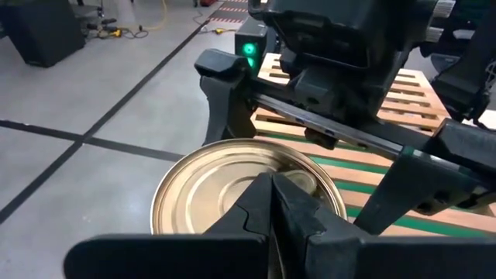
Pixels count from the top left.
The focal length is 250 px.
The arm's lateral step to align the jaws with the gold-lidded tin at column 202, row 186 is 0.034 meters to the left.
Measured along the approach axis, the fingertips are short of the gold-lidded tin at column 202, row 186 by 0.015 meters.
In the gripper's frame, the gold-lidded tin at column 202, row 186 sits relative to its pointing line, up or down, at 0.009 meters down.
